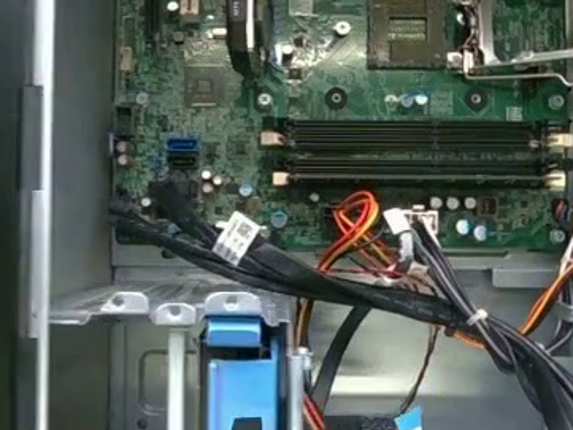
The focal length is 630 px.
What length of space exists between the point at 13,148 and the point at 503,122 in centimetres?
24.7

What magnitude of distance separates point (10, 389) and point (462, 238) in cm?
23.9

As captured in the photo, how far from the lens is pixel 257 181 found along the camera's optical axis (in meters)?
0.340

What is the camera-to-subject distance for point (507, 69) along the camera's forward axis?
1.116ft

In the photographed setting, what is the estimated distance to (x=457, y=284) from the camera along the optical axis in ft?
0.936

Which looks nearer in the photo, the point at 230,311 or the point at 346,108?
the point at 230,311

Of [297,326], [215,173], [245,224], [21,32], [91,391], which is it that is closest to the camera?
[21,32]

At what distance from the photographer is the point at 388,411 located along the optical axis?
35.6 centimetres

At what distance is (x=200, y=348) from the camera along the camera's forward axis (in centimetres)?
20.3

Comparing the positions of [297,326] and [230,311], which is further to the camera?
[297,326]

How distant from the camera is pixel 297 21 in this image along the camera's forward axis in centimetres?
34.3

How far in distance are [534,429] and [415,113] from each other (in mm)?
189

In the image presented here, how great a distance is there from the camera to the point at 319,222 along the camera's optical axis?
0.339m

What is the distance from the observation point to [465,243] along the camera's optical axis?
1.119 feet

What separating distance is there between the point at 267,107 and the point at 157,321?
173mm

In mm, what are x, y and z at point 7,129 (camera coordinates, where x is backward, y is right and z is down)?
(-184, -83, -25)

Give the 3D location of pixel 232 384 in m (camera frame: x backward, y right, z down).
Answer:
(-0.199, -0.017, 0.053)
